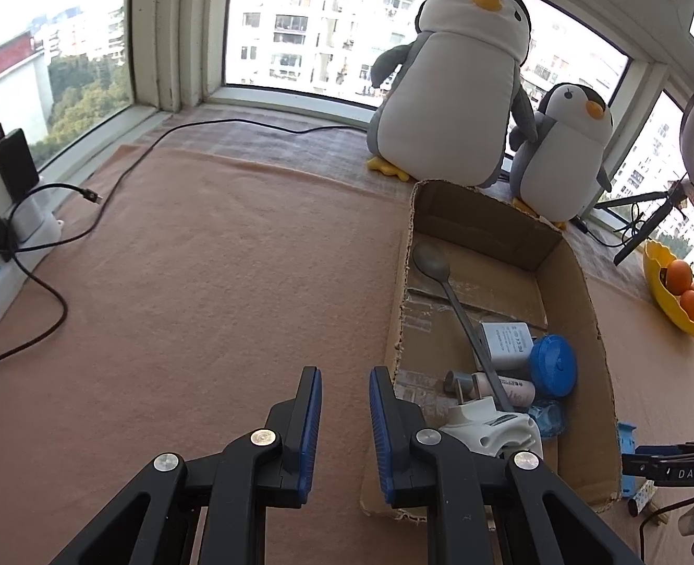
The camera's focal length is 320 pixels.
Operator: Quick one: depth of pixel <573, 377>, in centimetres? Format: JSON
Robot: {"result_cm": 19.8}
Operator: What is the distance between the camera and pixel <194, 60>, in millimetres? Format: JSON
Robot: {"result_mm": 376}
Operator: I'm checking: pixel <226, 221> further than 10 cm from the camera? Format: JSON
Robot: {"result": true}
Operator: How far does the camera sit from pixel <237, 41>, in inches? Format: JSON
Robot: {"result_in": 15.7}
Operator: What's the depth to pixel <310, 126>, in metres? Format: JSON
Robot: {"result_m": 0.437}
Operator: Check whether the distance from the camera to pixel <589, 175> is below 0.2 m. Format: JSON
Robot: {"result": false}
